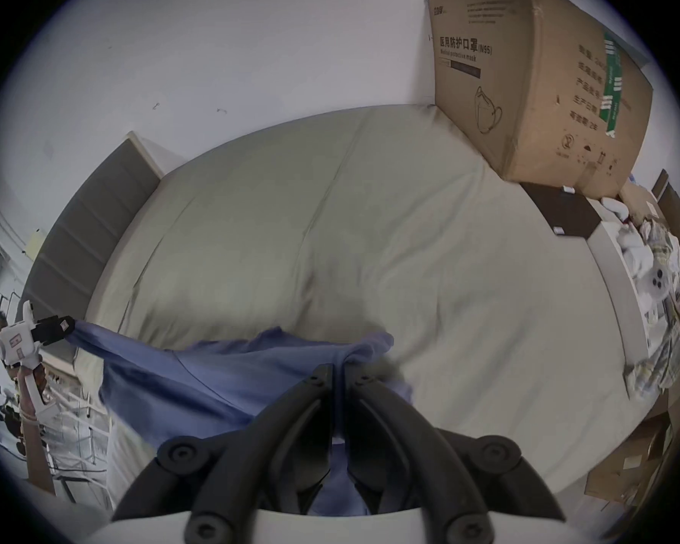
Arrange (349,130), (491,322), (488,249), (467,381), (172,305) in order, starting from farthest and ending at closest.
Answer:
(349,130) → (172,305) → (488,249) → (491,322) → (467,381)

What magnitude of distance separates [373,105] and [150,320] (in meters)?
1.03

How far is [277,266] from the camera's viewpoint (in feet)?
1.13

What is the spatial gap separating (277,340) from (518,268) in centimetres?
37.3

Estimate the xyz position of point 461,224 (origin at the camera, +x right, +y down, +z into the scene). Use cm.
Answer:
(20.3, -8.0, 32.1)

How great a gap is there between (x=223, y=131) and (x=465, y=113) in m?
1.02

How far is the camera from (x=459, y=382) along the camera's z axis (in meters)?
0.21

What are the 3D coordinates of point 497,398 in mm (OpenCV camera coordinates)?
(187, 148, 182)

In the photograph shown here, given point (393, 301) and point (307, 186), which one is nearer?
point (393, 301)

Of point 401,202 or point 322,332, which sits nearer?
point 322,332

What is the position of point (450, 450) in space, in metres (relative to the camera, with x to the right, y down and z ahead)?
(0.032, 0.051, 0.042)

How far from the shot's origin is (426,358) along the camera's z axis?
9.04 inches

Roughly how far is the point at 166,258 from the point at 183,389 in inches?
14.71

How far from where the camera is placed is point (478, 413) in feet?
0.59

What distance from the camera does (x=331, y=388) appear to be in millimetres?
84

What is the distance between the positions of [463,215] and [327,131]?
528 millimetres

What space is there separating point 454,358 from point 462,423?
81 mm

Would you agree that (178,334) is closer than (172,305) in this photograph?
Yes

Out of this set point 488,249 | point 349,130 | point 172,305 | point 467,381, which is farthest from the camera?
point 349,130

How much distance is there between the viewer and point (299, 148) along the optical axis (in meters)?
0.57

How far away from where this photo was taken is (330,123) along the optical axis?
25.98 inches

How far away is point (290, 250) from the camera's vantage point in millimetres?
356

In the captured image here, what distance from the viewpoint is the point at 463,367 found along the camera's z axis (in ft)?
0.70
